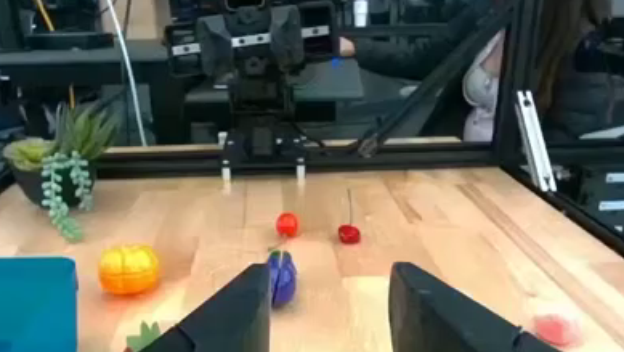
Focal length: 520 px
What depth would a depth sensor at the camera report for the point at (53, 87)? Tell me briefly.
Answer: Roughly 107.6 centimetres from the viewpoint.
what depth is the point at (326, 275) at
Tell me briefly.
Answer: Looks like 47.5 centimetres.
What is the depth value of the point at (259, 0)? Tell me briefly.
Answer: 57.7 centimetres, roughly.
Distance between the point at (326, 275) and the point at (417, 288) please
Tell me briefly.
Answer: That's roughly 39.2 centimetres.
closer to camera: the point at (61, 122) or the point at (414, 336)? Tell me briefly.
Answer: Should be the point at (414, 336).
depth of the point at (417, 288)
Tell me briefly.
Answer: Estimated at 9.0 centimetres.
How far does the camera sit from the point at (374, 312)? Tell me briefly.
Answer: Its depth is about 41.8 centimetres.
